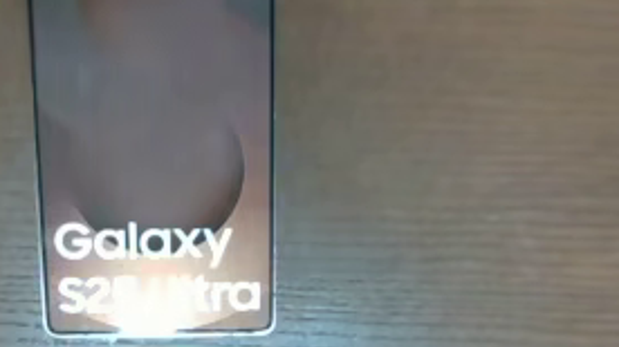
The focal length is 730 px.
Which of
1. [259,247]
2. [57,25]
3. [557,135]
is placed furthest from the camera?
[557,135]

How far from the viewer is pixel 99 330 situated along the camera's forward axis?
0.774ft

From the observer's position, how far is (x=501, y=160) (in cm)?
25.8

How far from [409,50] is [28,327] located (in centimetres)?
16.0

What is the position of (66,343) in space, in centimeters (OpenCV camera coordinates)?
(-8.4, 5.9, 24.4)

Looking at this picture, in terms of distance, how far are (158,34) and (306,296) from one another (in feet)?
0.336

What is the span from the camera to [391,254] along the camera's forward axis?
10.13 inches

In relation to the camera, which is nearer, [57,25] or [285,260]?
[57,25]

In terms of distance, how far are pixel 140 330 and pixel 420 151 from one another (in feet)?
0.366

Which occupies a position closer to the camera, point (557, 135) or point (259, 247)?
point (259, 247)

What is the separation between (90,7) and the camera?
0.217 meters

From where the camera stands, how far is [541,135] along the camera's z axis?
25.9 cm

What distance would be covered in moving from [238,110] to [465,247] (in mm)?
94

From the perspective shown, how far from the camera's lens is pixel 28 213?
234 mm

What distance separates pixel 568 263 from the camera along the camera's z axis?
269 millimetres

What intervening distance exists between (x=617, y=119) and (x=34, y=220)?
201 mm

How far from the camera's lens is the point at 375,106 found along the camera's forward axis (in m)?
0.248

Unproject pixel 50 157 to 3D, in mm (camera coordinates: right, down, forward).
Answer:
(-82, -5, 224)

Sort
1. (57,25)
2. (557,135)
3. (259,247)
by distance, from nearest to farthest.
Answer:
(57,25)
(259,247)
(557,135)

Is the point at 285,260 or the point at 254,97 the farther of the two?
the point at 285,260

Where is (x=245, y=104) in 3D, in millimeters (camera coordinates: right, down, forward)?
(-21, -22, 230)

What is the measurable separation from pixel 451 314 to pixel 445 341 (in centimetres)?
1.0

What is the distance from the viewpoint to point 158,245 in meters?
0.234
